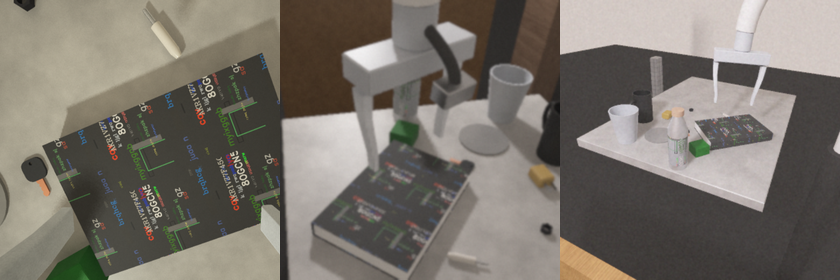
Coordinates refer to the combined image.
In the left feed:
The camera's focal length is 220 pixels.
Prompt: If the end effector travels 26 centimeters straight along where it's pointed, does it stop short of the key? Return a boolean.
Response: false

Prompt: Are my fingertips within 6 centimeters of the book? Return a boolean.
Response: false

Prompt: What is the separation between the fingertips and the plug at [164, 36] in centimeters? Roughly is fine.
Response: 16 centimeters

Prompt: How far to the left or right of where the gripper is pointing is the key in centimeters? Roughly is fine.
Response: left 14 centimeters

